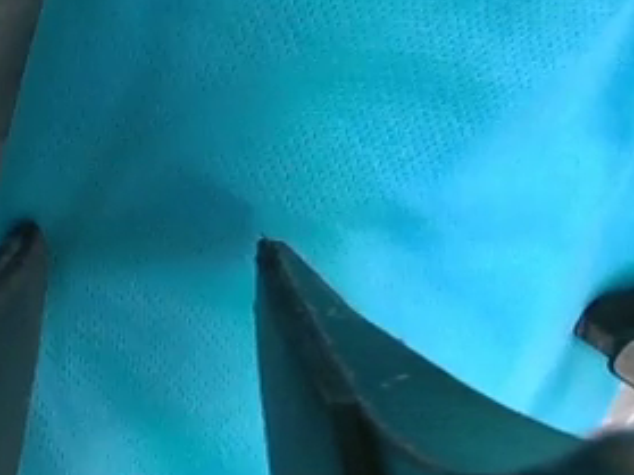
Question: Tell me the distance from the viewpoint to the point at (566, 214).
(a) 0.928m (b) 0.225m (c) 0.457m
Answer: (b)

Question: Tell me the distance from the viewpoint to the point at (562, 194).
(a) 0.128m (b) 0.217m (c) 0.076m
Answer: (b)

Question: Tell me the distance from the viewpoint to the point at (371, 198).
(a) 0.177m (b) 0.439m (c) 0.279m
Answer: (a)

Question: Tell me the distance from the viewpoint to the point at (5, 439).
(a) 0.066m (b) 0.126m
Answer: (b)

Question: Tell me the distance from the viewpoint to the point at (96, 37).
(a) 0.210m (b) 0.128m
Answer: (b)

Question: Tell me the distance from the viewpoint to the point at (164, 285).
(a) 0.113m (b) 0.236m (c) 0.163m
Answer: (c)

